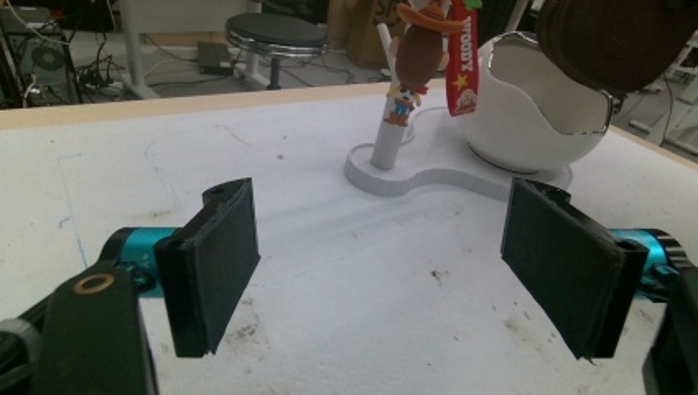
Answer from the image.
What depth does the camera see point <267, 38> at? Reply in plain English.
It's 98.7 centimetres away.
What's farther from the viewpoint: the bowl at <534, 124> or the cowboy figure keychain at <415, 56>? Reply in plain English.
That would be the bowl.
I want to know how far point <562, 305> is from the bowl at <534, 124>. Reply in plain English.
About 23.7 centimetres.
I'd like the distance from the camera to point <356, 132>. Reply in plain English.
Point <356, 132> sits about 36.1 centimetres away.
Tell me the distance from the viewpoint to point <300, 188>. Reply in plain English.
The camera is 27.0 centimetres from point <300, 188>.
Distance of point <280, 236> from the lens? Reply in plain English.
Maybe 22.7 centimetres.
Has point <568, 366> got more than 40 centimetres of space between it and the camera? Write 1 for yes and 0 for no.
0
